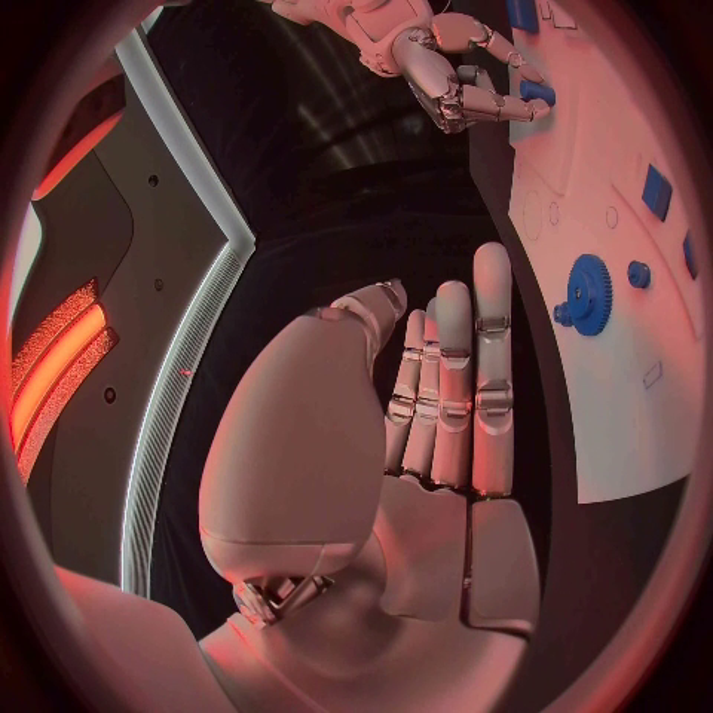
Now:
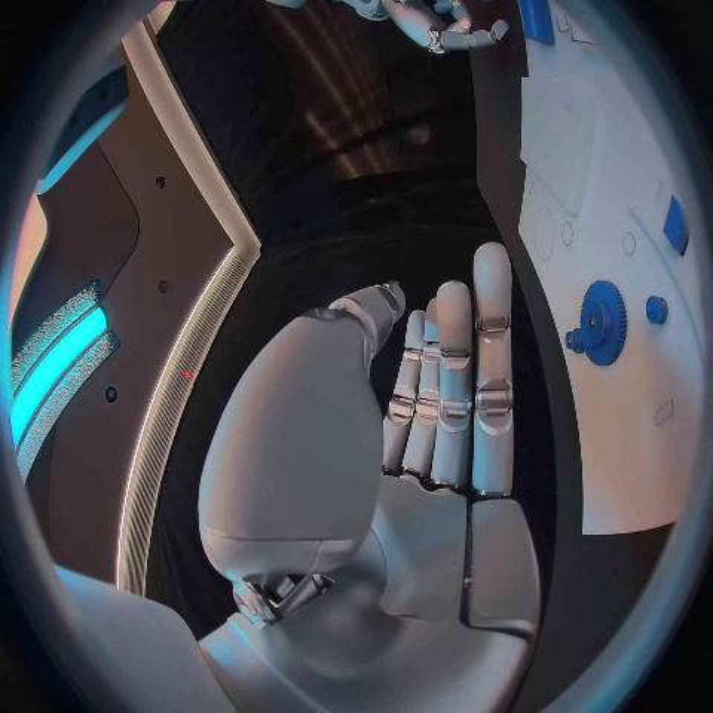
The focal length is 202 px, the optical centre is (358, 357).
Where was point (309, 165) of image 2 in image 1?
[303, 158]
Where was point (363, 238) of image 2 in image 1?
[357, 228]
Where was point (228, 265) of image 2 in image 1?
[223, 259]
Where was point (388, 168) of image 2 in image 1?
[381, 158]
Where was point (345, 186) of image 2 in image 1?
[338, 177]
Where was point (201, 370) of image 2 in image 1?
[198, 366]
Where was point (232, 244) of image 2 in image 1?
[226, 239]
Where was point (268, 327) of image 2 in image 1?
[264, 320]
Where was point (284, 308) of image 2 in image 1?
[280, 300]
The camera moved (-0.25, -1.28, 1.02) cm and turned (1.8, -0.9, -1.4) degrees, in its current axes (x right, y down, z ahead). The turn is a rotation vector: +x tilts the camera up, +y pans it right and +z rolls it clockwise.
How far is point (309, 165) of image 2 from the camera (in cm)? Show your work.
In image 1: (303, 158)
Lens distortion: too large to triangulate
Estimated depth ~ 116.0 cm
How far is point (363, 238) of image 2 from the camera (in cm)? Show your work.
In image 1: (357, 228)
Lens distortion: too large to triangulate
Estimated depth ~ 112.0 cm
